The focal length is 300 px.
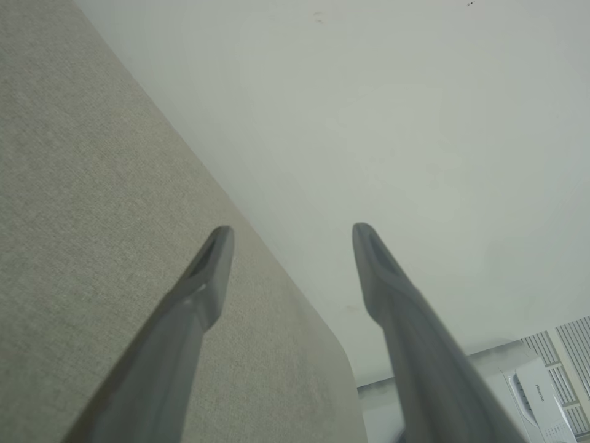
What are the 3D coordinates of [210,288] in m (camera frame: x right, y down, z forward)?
(-0.023, 0.018, 0.083)

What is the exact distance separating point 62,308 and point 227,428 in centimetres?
16.5

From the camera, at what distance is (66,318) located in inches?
6.87

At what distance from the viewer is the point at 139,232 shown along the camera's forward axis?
25.3 cm

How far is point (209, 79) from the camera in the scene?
20.73 inches

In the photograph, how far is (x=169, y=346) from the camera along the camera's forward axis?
68 mm

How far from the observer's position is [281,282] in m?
0.501

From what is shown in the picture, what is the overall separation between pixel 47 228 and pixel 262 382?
0.811 feet

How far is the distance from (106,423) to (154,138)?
337mm

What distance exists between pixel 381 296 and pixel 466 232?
0.831m

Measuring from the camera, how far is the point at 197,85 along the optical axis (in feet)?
1.740

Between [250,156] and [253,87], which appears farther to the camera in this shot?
[250,156]

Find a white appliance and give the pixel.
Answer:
(529,387)

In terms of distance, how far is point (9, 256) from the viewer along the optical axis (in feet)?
0.523

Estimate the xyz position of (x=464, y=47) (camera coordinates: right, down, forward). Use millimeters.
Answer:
(311, -320, 519)

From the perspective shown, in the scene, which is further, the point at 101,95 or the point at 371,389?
the point at 371,389

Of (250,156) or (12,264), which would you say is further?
(250,156)

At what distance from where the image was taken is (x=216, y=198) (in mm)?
419
